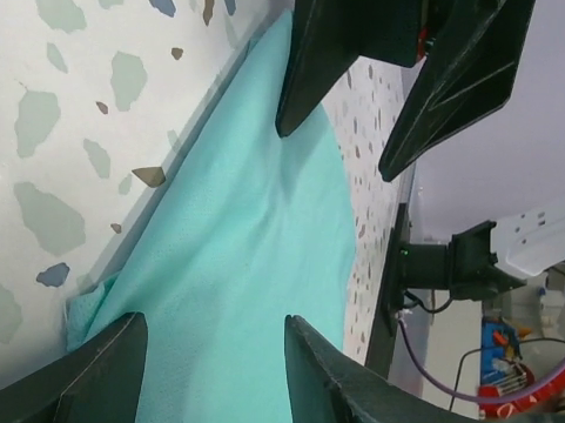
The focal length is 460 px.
1. If I wanted my jaws lined up with the teal cloth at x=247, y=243, how far would I slide sideways? Tell me briefly.
That's 13 millimetres to the right.
2. Advance the TCP 39 millimetres along its approach direction: would it remain short of the teal cloth? Yes or no?
yes
